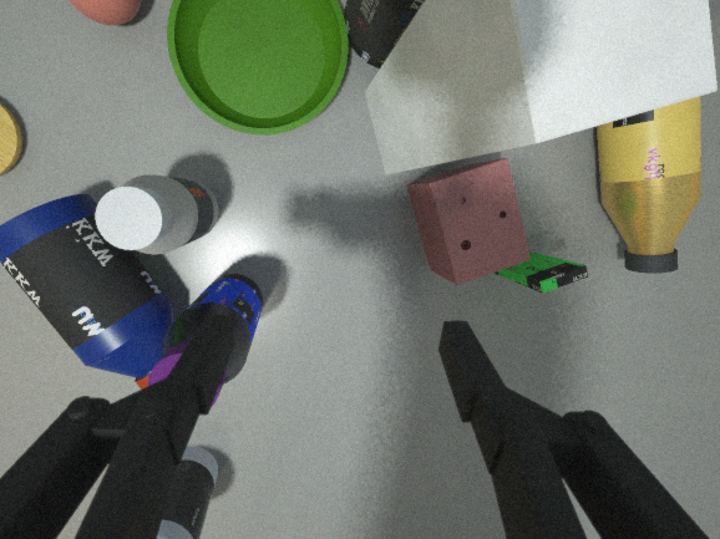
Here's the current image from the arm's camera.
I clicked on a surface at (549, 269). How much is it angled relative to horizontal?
approx. 90°

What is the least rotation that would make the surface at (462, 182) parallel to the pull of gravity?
approx. 90°

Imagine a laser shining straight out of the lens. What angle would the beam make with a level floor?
approx. 74°

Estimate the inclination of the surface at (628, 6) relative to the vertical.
approx. 90°

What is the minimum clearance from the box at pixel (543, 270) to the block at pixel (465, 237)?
approx. 1.2 cm

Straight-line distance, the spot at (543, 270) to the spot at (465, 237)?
approx. 6.4 cm

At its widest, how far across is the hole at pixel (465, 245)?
approx. 0.7 cm

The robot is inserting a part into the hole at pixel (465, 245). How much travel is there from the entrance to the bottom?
approx. 0.8 cm

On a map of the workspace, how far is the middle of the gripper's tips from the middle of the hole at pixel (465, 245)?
approx. 9.7 cm

